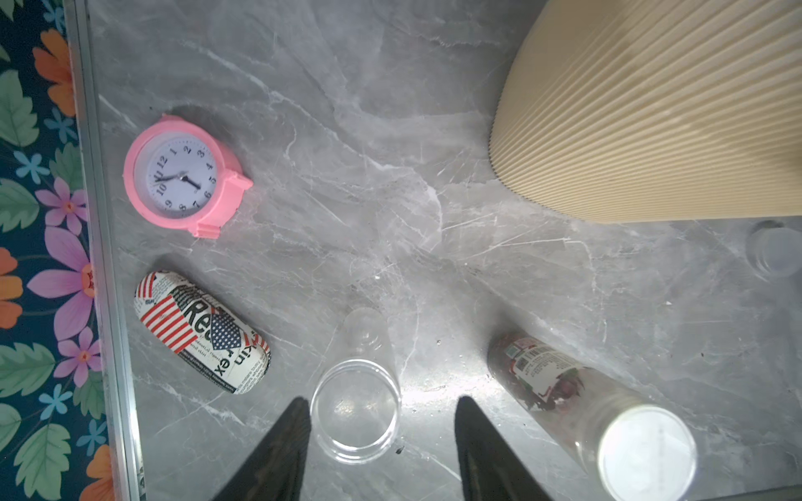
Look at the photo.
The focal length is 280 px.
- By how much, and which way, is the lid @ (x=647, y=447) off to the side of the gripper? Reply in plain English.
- Just about 16.0 centimeters right.
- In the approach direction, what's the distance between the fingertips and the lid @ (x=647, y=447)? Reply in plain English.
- Around 4.0 centimeters forward.
